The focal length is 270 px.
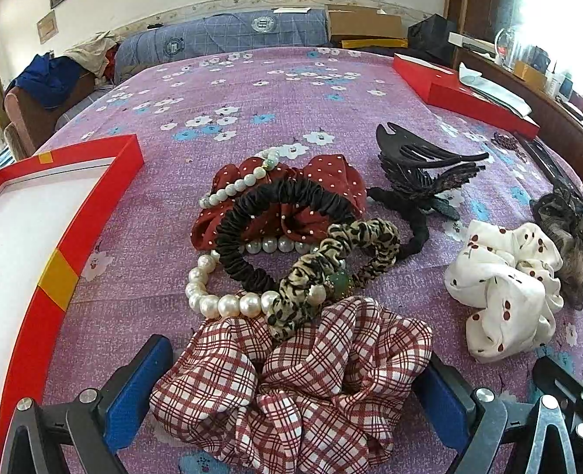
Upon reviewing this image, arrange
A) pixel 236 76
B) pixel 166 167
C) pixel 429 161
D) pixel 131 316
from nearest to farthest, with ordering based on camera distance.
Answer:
pixel 131 316
pixel 429 161
pixel 166 167
pixel 236 76

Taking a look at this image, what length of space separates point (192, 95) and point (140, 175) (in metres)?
0.196

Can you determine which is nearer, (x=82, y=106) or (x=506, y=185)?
(x=506, y=185)

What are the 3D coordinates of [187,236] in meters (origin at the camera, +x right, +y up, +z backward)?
(-0.061, 0.001, -0.149)

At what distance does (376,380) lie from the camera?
0.072m

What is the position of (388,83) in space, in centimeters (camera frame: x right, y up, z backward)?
(15.6, 25.4, -36.6)

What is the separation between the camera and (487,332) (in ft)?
0.293

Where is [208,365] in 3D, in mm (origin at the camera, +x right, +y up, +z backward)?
(-28, -42, -78)

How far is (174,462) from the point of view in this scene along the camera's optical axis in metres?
0.071

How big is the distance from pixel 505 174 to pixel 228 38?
5.149 feet

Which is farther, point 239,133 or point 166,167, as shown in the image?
point 239,133

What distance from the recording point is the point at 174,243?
14.6 cm

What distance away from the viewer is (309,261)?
8.0 centimetres

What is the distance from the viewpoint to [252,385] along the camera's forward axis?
0.254ft

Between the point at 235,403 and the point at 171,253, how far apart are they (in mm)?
97

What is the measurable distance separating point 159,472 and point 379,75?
21.73 inches

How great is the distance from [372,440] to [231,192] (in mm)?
122

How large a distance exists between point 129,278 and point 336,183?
0.122 meters

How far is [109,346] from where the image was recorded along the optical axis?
10.3 centimetres

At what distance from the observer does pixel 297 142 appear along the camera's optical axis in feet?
0.721

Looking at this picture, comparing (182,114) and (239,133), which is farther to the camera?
(182,114)

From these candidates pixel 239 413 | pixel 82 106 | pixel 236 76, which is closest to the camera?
pixel 239 413

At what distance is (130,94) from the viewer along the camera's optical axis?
0.369 meters
